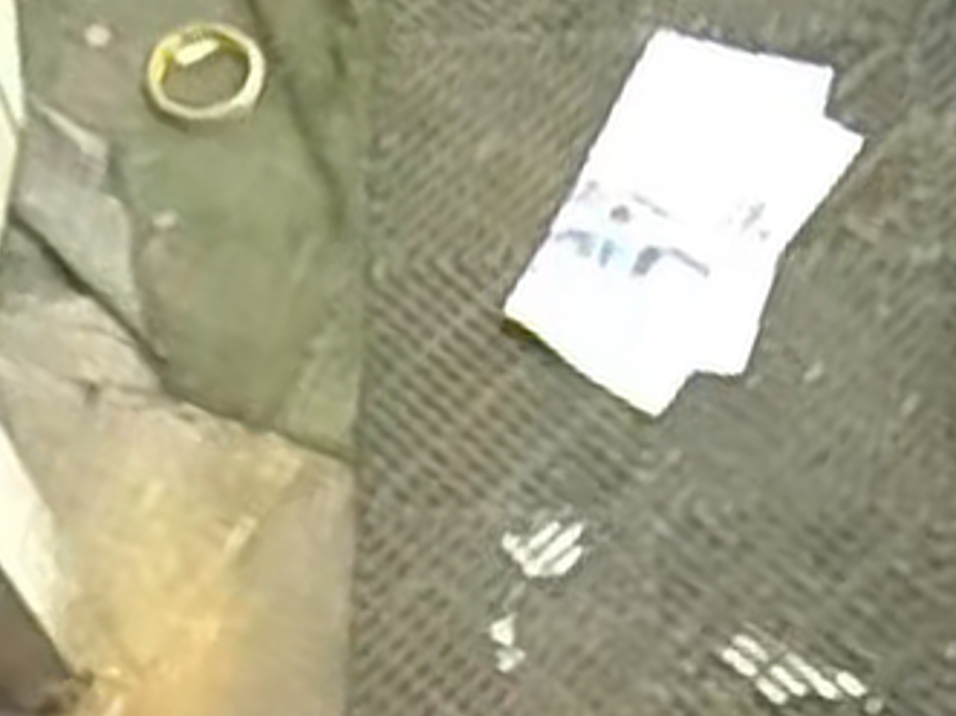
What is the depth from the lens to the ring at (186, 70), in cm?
176.7
